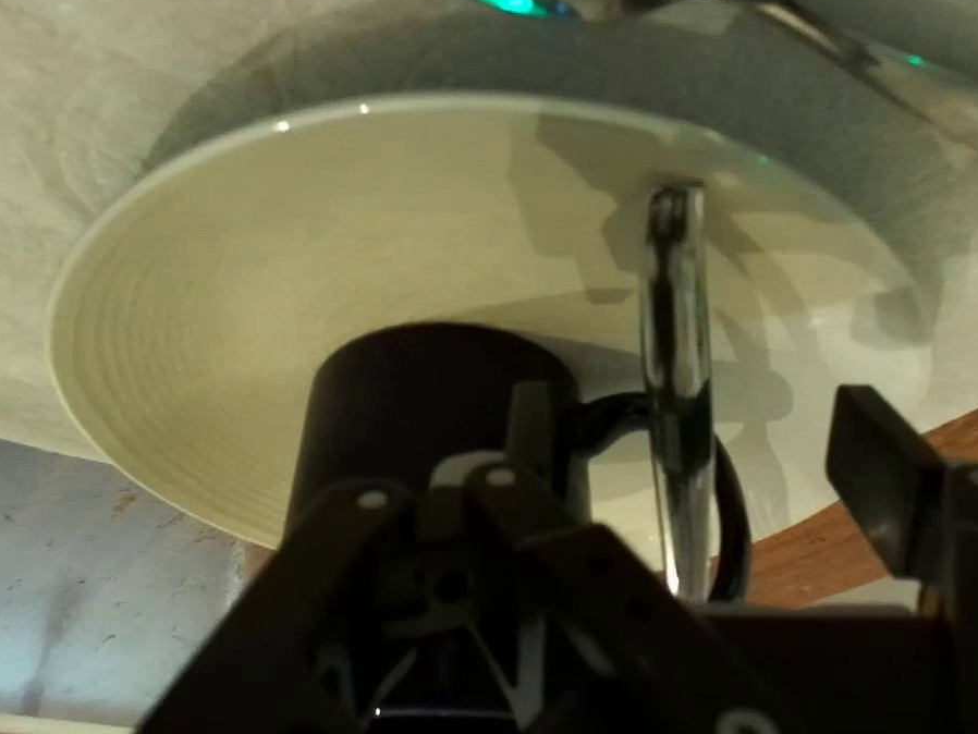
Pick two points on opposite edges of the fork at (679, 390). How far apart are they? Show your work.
Real span: about 1.4 cm
Endpoints: (645, 393), (712, 389)
Span in pixels = sqrt((712 - 645)^2 + (393 - 389)^2) = 67 px
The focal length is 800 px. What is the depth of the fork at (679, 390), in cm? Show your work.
Distance = focal length * real span / span in pixels = 800 * 1.4 / 67 = 16.7 cm
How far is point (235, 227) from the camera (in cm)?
16.8
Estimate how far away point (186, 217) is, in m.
0.16
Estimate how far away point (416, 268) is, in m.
0.19
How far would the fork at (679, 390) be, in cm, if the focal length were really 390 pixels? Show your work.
Distance = focal length * real span / span in pixels = 390 * 1.4 / 67 = 8.1 cm
